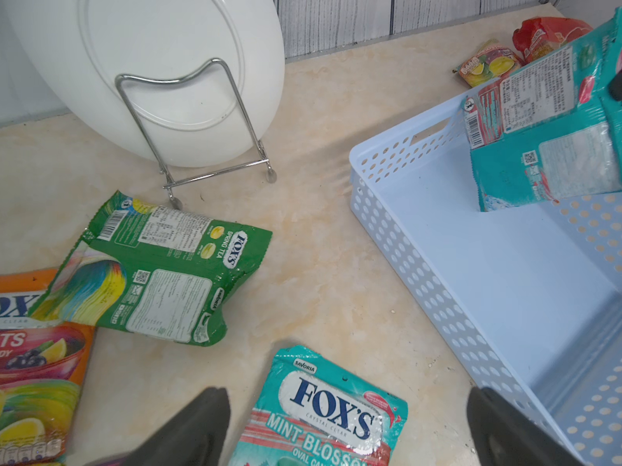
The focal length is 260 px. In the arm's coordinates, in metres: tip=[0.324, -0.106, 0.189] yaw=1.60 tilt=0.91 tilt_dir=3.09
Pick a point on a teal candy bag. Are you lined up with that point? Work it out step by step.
Teal candy bag: at (325, 419)
Where the gripper would land if lowered vertically: (321, 384)
Error right in the picture ≈ 0.004 m
Error up in the picture ≈ -0.027 m
Picture right, in the arm's axes = (cos(yaw), sin(yaw)) = (cos(1.60), sin(1.60)) = (-0.029, 1.000)
Picture up, in the arm's axes = (-sin(yaw), cos(yaw)) = (-1.000, -0.029)
Move = error right × picture right + error up × picture up = 0.004 × (-0.029, 1.000) + (-0.027) × (-1.000, -0.029) = (0.027, 0.005) m
Target = tip + move = (0.324, -0.106) + (0.027, 0.005) = (0.351, -0.101) m
Length of the move = √(0.027² + 0.005²) = 0.027 m
Lined up (within 0.02 m)? 0.027 ≥ 0.02, so no
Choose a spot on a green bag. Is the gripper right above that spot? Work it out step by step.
Green bag: at (156, 263)
Where the gripper would land if lowered vertically: (321, 384)
Error right in the picture ≈ -0.167 m
Error up in the picture ≈ 0.101 m
Picture right, in the arm's axes = (cos(yaw), sin(yaw)) = (cos(1.60), sin(1.60)) = (-0.029, 1.000)
Picture up, in the arm's axes = (-sin(yaw), cos(yaw)) = (-1.000, -0.029)
Move = error right × picture right + error up × picture up = -0.167 × (-0.029, 1.000) + 0.101 × (-1.000, -0.029) = (-0.096, -0.170) m
Target = tip + move = (0.324, -0.106) + (-0.096, -0.170) = (0.228, -0.276) m
Length of the move = √((-0.096)² + (-0.170)²) = 0.195 m
Lined up (within 0.02 m)? 0.195 ≥ 0.02, so no
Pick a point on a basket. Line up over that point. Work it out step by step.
Basket: at (558, 293)
Where the gripper would land if lowered vertically: (321, 384)
Error right in the picture ≈ 0.282 m
Error up in the picture ≈ 0.091 m
Picture right, in the arm's axes = (cos(yaw), sin(yaw)) = (cos(1.60), sin(1.60)) = (-0.029, 1.000)
Picture up, in the arm's axes = (-sin(yaw), cos(yaw)) = (-1.000, -0.029)
Move = error right × picture right + error up × picture up = 0.282 × (-0.029, 1.000) + 0.091 × (-1.000, -0.029) = (-0.099, 0.279) m
Target = tip + move = (0.324, -0.106) + (-0.099, 0.279) = (0.225, 0.173) m
Length of the move = √((-0.099)² + 0.279²) = 0.296 m
Lined up already (within 0.02 m)? 0.296 ≥ 0.02, so no
